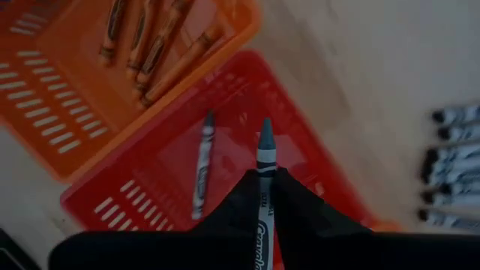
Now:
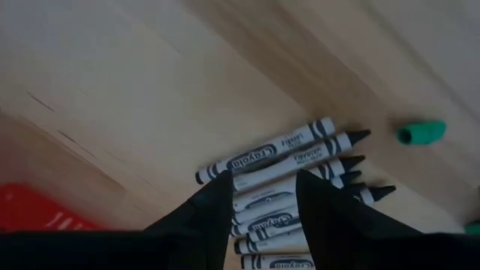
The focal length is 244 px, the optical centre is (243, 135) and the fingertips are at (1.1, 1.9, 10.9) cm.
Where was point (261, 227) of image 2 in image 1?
[471, 179]
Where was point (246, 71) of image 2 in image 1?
out of view
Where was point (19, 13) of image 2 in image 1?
out of view
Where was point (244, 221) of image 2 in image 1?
[458, 168]
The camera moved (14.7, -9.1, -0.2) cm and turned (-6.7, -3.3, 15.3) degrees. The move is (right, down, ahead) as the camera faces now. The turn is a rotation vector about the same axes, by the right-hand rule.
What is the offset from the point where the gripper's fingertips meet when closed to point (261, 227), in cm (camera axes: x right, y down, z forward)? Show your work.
Match in image 1: (471, 179)
Lens distortion: small
With the camera's turn undone = (471, 179) rotated by (6.7, 3.3, -15.3) degrees = (499, 85)
Shift in x = 499 − 261 = 238 px
Pixels from centre = 499 − 243 = 256 px
Depth = (focal length × move right − pixels from centre × move ahead) / shift = (244 × 14.7 − 256 × (-0.2)) / 238 = (3586.8 − (-51.2)) / 238 = 3638 / 238 = 15.3 cm
Right of the camera = (x − centre x) × depth / focal length = (261 − 243) × 15.3 / 244 = 1.1 cm
Down from the camera = (y − centre y) × depth / focal length = (227 − 135) × 15.3 / 244 = 5.8 cm
Offset = (right, down, depth) − fingertips = (1.1, 5.8, 15.3) − (1.1, 1.9, 10.9) = (0.0, 3.9, 4.4) cm
Between the fingers? no
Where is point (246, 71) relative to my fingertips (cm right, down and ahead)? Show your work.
Match in image 1: out of view, so can't triangulate
Estimated depth ≈ 12.0 cm
Right of the camera = (x − centre x) × depth / focal length = (246 − 243) × 12.0 / 244 = 0.1 cm
Down from the camera = (y − centre y) × depth / focal length = (71 − 135) × 12.0 / 244 = -3.1 cm
Offset = (right, down, depth) − fingertips = (0.1, -3.1, 12.0) − (1.1, 1.9, 10.9) = (-1.0, -5.0, 1.1) cm
Between the fingers? no
